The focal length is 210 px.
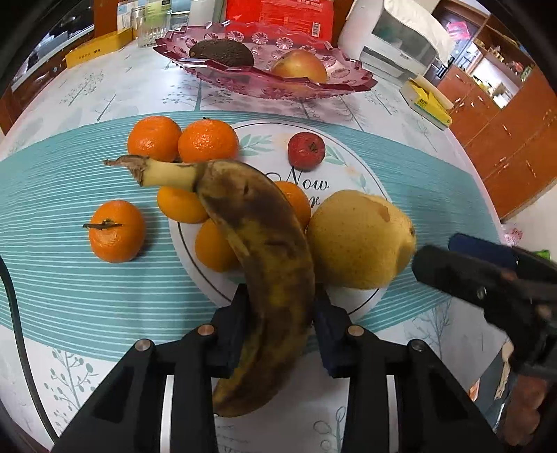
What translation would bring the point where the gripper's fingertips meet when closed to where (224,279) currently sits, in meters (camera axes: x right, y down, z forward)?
(-0.033, -0.007, 0.001)

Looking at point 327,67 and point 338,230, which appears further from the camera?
point 327,67

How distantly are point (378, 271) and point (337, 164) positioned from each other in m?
0.132

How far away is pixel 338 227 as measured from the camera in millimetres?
109

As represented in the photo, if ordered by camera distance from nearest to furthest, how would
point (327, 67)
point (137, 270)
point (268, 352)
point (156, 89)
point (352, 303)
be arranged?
point (268, 352) → point (137, 270) → point (352, 303) → point (156, 89) → point (327, 67)

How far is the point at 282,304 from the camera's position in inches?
3.77

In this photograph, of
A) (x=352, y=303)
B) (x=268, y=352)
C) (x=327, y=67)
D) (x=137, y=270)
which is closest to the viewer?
(x=268, y=352)

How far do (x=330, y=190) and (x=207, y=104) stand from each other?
0.541 ft

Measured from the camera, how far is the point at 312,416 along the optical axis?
10.5 centimetres

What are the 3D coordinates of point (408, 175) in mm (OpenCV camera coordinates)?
(172, -79, 236)

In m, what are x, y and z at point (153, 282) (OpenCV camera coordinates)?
(-0.079, 0.029, 0.118)

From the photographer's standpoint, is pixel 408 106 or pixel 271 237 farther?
pixel 408 106

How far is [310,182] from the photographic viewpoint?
0.182 m

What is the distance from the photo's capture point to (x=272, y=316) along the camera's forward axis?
0.095 metres

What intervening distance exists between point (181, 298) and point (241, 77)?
0.166 m

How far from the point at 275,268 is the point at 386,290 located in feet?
0.380

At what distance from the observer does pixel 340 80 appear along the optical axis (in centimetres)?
22.6

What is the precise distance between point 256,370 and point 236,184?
87 millimetres

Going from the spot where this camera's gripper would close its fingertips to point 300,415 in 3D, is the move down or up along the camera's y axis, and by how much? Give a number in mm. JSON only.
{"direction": "down", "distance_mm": 84}

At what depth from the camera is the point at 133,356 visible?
56 mm

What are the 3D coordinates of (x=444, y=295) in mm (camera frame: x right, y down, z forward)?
(182, 64, 174)

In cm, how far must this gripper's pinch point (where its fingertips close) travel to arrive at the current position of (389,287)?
10.0

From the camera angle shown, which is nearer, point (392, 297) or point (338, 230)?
point (338, 230)

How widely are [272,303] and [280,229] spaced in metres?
0.034

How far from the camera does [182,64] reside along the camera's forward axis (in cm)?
12.1

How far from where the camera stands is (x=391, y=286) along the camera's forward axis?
0.161 meters

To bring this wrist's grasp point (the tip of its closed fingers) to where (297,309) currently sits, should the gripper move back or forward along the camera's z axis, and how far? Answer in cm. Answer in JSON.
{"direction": "back", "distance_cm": 3.3}
